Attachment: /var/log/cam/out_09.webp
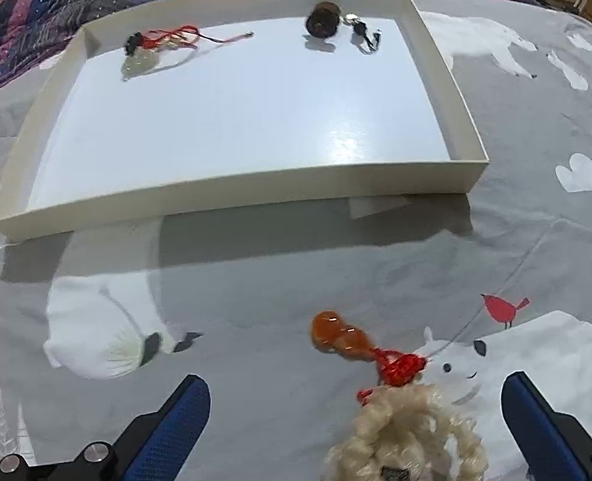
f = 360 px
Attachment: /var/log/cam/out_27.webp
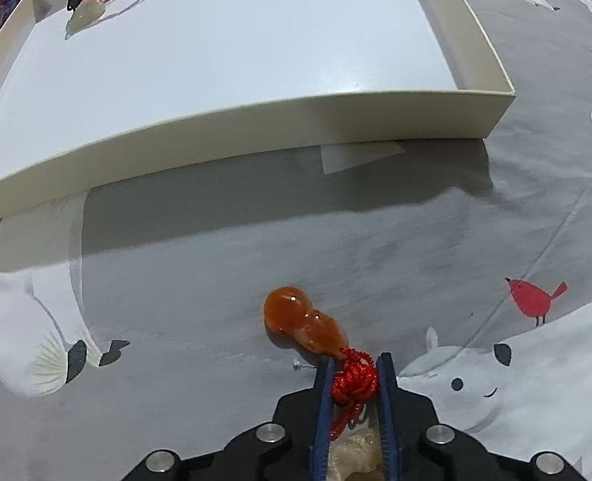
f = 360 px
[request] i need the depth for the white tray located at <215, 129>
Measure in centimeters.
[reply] Approx. 12.8 centimeters.
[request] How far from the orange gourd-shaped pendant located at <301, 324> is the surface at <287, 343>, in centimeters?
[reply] Approx. 1.1 centimeters.
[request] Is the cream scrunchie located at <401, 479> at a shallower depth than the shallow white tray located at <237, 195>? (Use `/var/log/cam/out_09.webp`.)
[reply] Yes.
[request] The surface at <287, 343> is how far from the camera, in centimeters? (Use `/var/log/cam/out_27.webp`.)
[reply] Approx. 12.7 centimeters.
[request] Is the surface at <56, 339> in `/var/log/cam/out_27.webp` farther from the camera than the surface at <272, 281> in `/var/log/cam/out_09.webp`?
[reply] No.
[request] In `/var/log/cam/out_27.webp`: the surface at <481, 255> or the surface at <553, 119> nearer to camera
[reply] The surface at <481, 255>.
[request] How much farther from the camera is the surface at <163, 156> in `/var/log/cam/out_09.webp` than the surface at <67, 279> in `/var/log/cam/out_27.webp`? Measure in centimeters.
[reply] 9.0 centimeters.
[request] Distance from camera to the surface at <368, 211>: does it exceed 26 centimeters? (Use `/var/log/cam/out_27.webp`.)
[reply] No.
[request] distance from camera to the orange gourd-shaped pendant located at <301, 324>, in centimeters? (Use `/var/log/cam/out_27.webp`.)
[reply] Approx. 12.3 centimeters.
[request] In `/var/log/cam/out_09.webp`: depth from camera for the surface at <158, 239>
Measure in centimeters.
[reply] Approx. 20.6 centimeters.
